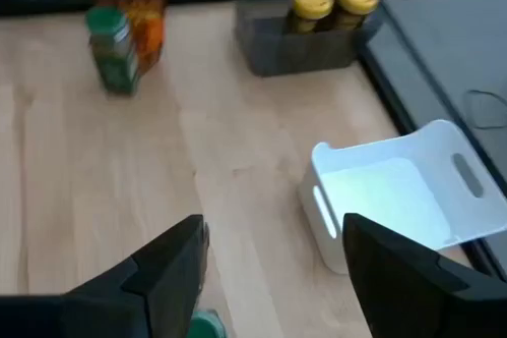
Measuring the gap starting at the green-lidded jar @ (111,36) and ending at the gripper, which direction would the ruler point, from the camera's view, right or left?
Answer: Right.
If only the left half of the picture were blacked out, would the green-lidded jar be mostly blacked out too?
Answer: Yes.
